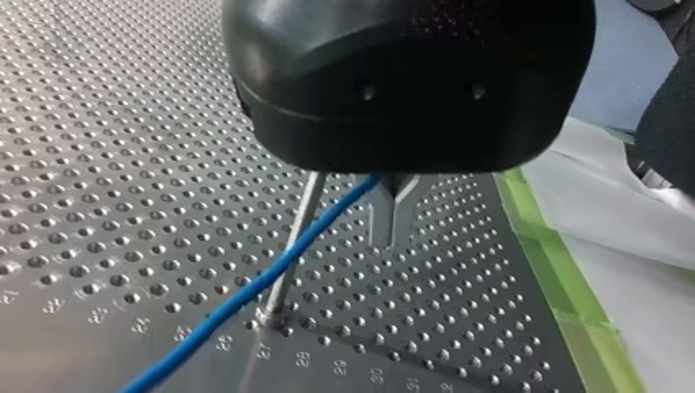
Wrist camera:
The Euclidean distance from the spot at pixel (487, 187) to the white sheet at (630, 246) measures 5.9 inches.
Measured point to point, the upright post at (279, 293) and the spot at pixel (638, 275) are 13.7 inches apart.
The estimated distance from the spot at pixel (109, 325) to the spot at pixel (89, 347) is 0.6 inches.
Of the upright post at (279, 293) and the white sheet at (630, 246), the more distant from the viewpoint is the white sheet.
